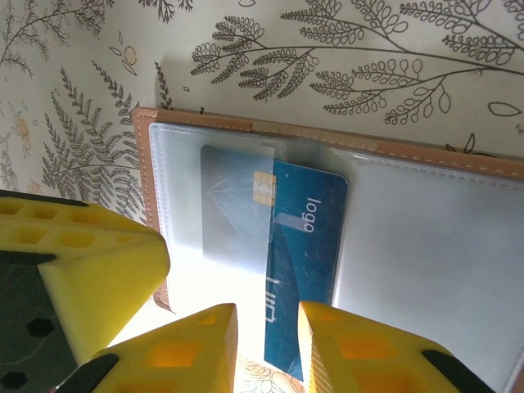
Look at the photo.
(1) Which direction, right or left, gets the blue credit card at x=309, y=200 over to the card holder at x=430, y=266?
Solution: right
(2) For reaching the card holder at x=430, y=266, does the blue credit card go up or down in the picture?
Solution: down
